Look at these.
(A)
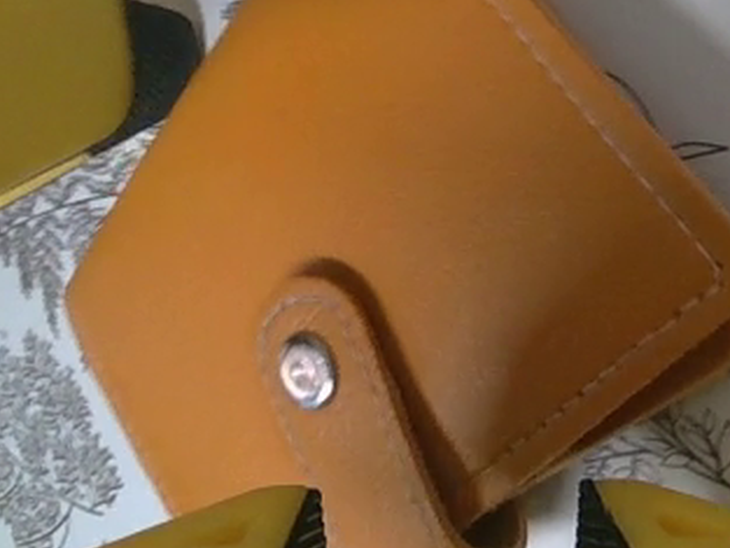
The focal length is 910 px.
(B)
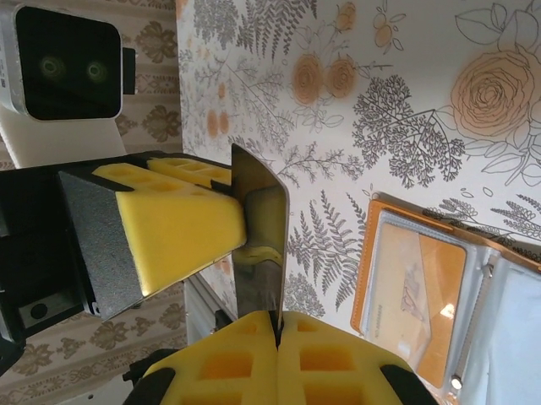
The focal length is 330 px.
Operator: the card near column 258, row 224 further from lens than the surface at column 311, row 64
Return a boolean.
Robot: false
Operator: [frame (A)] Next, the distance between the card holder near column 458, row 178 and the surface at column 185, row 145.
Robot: approx 5.2 centimeters
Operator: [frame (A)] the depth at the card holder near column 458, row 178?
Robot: 10.1 centimeters or so.
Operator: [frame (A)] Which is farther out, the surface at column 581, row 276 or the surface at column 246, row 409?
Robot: The surface at column 246, row 409 sits farther back.
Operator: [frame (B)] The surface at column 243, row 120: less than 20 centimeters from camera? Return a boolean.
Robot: false
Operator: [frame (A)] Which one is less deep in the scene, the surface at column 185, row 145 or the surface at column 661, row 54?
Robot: The surface at column 661, row 54.
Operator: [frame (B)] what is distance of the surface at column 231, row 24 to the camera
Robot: Maybe 37.0 centimeters.
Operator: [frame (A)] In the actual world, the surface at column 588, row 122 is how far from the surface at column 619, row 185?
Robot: The distance is about 0.7 centimeters.
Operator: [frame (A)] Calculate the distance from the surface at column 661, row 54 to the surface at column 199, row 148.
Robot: They're about 6.8 centimeters apart.
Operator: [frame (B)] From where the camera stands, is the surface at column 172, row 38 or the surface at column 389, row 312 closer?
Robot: The surface at column 389, row 312 is nearer the lens.
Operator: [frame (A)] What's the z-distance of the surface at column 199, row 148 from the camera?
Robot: Roughly 13.4 centimeters from the viewpoint.
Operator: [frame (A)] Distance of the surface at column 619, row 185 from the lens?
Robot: It's about 8.9 centimeters away.
